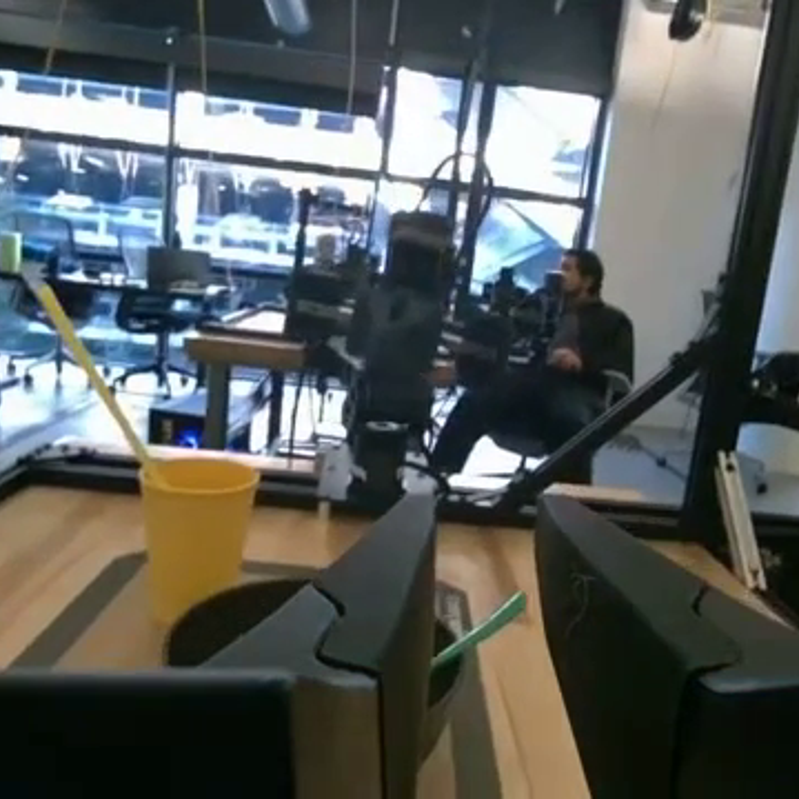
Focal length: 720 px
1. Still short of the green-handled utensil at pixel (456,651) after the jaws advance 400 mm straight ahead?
no
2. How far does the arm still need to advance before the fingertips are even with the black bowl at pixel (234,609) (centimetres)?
The black bowl at pixel (234,609) is 25.1 cm ahead.
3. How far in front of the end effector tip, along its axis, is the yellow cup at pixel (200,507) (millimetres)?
Roughly 330 mm.
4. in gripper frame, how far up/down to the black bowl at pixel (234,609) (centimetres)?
The up/down offset of the black bowl at pixel (234,609) from the tool axis, in gripper coordinates, is 19.5 cm down.
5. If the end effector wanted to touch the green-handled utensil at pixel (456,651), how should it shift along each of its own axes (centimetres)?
In the end effector's own frame, reaching the green-handled utensil at pixel (456,651) takes a move of 0.5 cm right, 19.2 cm down and 21.1 cm forward.
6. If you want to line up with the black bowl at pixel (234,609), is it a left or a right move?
Left for the black bowl at pixel (234,609).
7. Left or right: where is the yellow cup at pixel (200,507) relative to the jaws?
left
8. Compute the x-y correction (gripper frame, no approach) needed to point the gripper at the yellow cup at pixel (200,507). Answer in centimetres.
The in-plane displacement from the gripper axis to the yellow cup at pixel (200,507) amounts to 16.1 cm left and 17.1 cm down.
